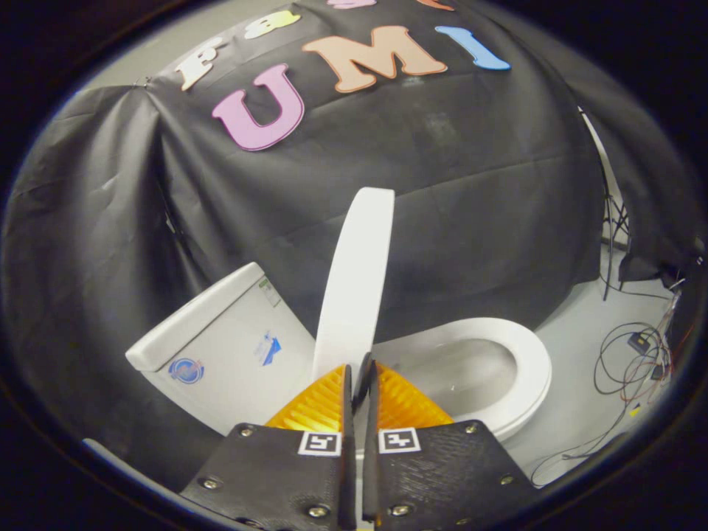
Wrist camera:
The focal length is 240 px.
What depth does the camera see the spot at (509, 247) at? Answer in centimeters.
54.8 cm

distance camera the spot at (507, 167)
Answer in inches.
18.6 in

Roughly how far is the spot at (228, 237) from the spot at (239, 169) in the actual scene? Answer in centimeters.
24.0 cm

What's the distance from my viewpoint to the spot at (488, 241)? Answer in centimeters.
55.7 cm

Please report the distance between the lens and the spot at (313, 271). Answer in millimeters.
688 mm

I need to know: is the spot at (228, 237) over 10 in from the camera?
Yes

